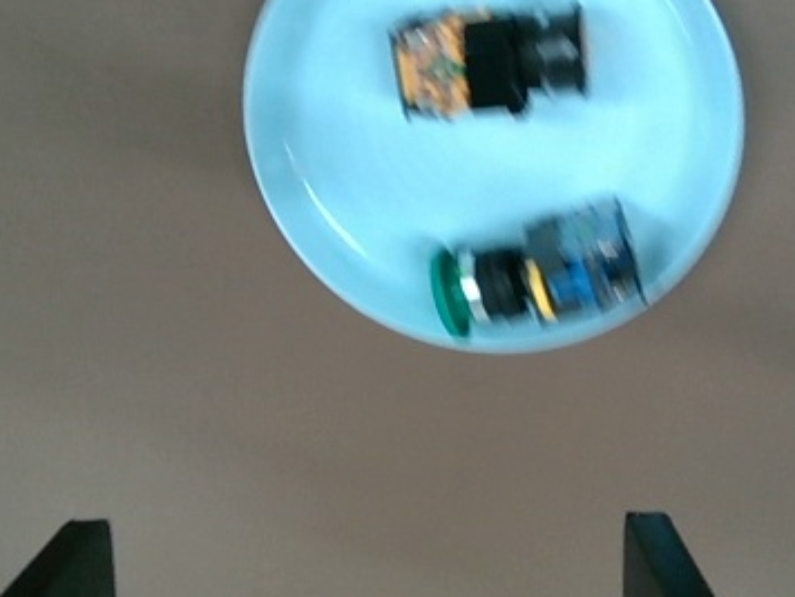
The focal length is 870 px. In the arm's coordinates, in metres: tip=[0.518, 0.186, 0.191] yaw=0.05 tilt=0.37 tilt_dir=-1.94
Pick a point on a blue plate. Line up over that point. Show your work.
Blue plate: pixel (666, 14)
Spot straight below the gripper: (478, 156)
Gap right in the picture ~ 0.068 m
Gap up in the picture ~ 0.058 m
Picture right, in the arm's axes = (cos(yaw), sin(yaw)) = (cos(0.05), sin(0.05)) = (0.999, 0.050)
Picture up, in the arm's axes = (-sin(yaw), cos(yaw)) = (-0.050, 0.999)
Move = gap right * picture right + gap up * picture up = 0.068 * (0.999, 0.050) + 0.058 * (-0.050, 0.999) = (0.065, 0.061) m
Target = tip + move = (0.518, 0.186) + (0.065, 0.061) = (0.583, 0.247) m
Length of the move = sqrt(0.065**2 + 0.061**2) = 0.089 m
Lined up already (within 0.02 m)? 0.089 >= 0.02, so no
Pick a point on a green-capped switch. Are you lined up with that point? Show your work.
Green-capped switch: pixel (539, 285)
Spot straight below the gripper: (478, 156)
Gap right in the picture ~ 0.026 m
Gap up in the picture ~ -0.036 m
Picture right, in the arm's axes = (cos(yaw), sin(yaw)) = (cos(0.05), sin(0.05)) = (0.999, 0.050)
Picture up, in the arm's axes = (-sin(yaw), cos(yaw)) = (-0.050, 0.999)
Move = gap right * picture right + gap up * picture up = 0.026 * (0.999, 0.050) + (-0.036) * (-0.050, 0.999) = (0.028, -0.035) m
Target = tip + move = (0.518, 0.186) + (0.028, -0.035) = (0.546, 0.151) m
Length of the move = sqrt(0.028**2 + (-0.035)**2) = 0.045 m
Lined up (within 0.02 m)? 0.045 >= 0.02, so no
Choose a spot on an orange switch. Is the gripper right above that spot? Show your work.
Orange switch: pixel (487, 61)
Spot straight below the gripper: (478, 156)
Gap right in the picture ~ 0.005 m
Gap up in the picture ~ 0.047 m
Picture right, in the arm's axes = (cos(yaw), sin(yaw)) = (cos(0.05), sin(0.05)) = (0.999, 0.050)
Picture up, in the arm's axes = (-sin(yaw), cos(yaw)) = (-0.050, 0.999)
Move = gap right * picture right + gap up * picture up = 0.005 * (0.999, 0.050) + 0.047 * (-0.050, 0.999) = (0.003, 0.047) m
Target = tip + move = (0.518, 0.186) + (0.003, 0.047) = (0.521, 0.233) m
Length of the move = sqrt(0.003**2 + 0.047**2) = 0.047 m
Lined up (within 0.02 m)? 0.047 >= 0.02, so no
